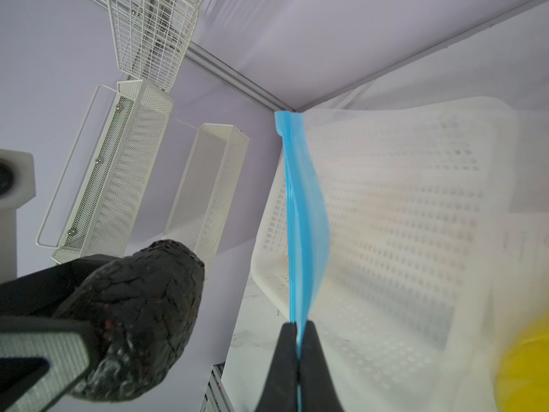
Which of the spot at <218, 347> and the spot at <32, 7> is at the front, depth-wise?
the spot at <32, 7>
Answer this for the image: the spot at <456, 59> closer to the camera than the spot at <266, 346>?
yep
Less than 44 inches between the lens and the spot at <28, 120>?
yep
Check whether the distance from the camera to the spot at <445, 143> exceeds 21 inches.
nope
